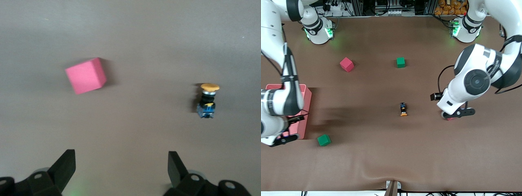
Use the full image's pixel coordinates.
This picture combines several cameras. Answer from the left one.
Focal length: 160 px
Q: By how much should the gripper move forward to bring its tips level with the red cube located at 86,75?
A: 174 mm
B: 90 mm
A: A
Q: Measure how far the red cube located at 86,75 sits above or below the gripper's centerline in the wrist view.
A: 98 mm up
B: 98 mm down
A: A
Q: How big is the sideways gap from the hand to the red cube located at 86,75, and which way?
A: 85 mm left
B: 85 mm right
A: A
